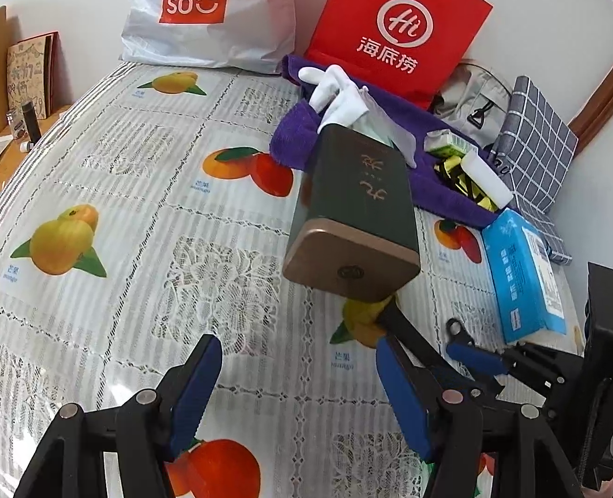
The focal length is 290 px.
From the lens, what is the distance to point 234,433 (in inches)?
5.36

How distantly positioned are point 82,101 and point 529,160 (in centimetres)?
70.7

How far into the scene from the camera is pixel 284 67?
342 millimetres

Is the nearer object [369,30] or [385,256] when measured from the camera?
[385,256]

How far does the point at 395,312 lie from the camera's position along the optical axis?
21.7cm

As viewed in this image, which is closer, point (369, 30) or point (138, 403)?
point (138, 403)

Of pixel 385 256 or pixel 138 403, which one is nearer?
pixel 138 403

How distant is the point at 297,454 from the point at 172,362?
9.4 cm

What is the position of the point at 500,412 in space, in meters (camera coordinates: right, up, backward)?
(0.061, -0.049, -0.063)

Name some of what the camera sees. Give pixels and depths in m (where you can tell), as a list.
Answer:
- checked grey cloth (537, 143)
- box (360, 185): 0.187 m
- white Miniso bag (206, 8)
- purple towel (439, 176): 0.348 m
- blue tissue pack (527, 269): 0.245 m
- fruit-print tablecloth (118, 185): 0.193 m

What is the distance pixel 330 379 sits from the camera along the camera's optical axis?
0.173 m

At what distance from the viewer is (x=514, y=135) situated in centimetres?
36.5

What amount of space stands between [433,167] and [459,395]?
0.358 metres

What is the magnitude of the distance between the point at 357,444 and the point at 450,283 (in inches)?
7.23

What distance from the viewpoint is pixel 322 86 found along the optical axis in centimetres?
27.8

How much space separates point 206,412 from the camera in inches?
5.40

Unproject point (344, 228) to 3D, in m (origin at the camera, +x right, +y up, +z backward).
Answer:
(0.022, 0.012, -0.162)

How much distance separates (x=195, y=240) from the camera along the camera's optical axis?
19.4 cm
